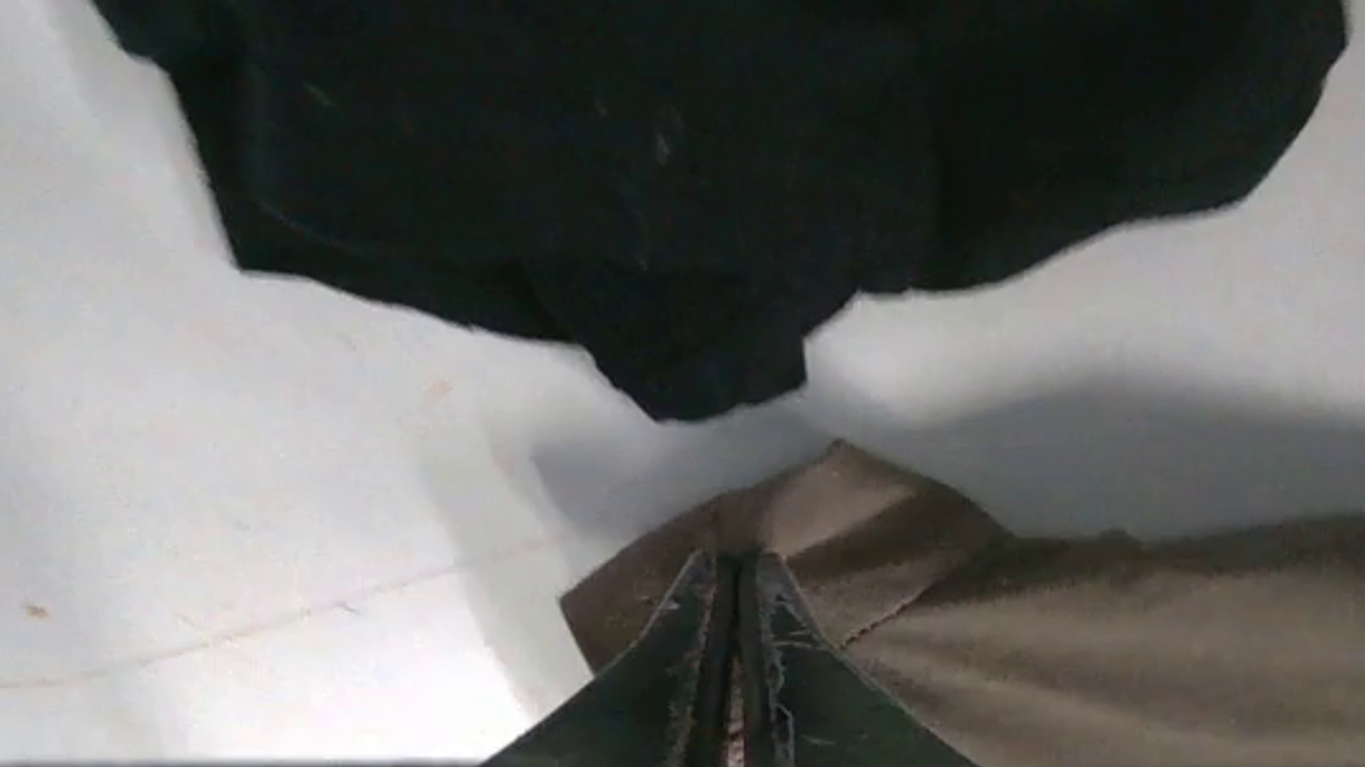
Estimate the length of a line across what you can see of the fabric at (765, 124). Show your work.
Real size ≈ 12.5 cm
Edges: (192, 124), (1302, 124)
Apparent size = 1302 - 192 = 1110 px
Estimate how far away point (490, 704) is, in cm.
18.1
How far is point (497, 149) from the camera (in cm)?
10.6
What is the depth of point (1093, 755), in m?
0.18
